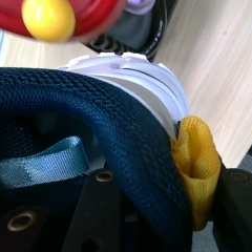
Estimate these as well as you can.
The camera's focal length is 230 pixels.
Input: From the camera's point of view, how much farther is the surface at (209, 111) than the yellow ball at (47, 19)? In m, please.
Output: 0.316
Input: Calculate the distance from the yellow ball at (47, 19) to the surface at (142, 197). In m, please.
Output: 0.121
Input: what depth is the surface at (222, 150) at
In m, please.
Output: 0.462
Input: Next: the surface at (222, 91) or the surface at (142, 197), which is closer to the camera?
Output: surface at (142, 197)
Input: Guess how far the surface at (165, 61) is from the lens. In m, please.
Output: 0.455
